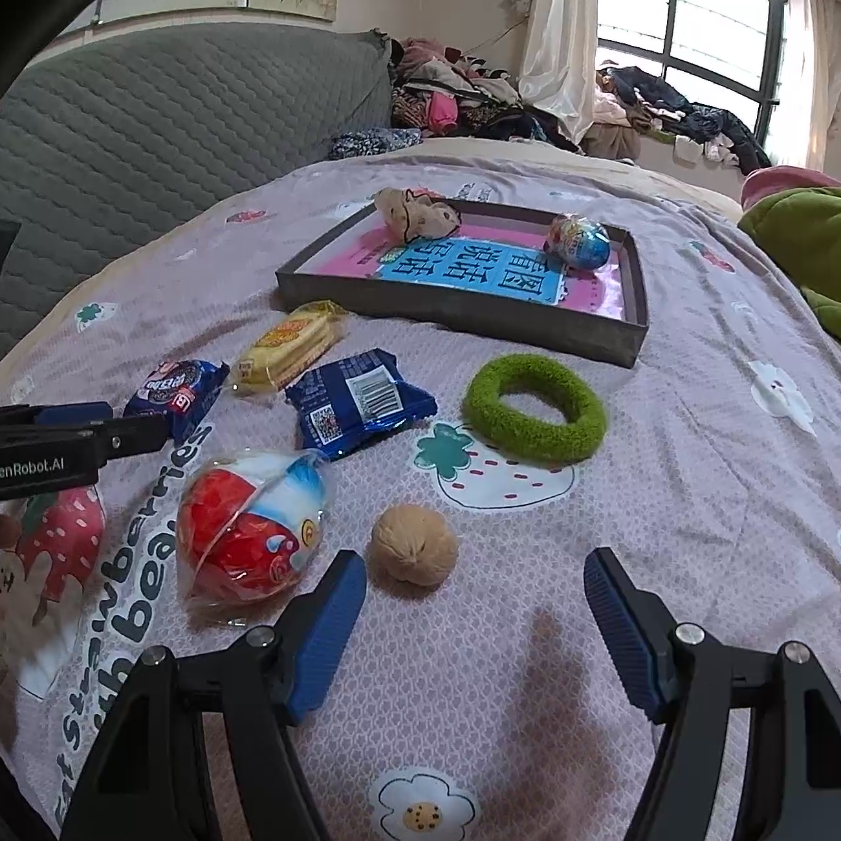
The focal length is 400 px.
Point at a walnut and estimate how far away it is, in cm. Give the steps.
Location: (415, 545)
Edge pixels: (372, 530), (457, 562)
Apparent span = √((457 - 372)² + (562 - 530)²) = 91 px
True span ≈ 3.2 cm
Distance from the camera = focal length · true span / apparent span = 400 · 3.2 / 91 = 14.1 cm
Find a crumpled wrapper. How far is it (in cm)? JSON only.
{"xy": [416, 214], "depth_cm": 34.2}
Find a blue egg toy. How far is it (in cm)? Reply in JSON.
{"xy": [577, 240], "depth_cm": 32.5}
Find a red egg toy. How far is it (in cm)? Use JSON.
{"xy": [248, 524], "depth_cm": 10.6}
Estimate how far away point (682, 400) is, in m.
0.241
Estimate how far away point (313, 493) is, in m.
0.136
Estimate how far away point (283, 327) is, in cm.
24.1
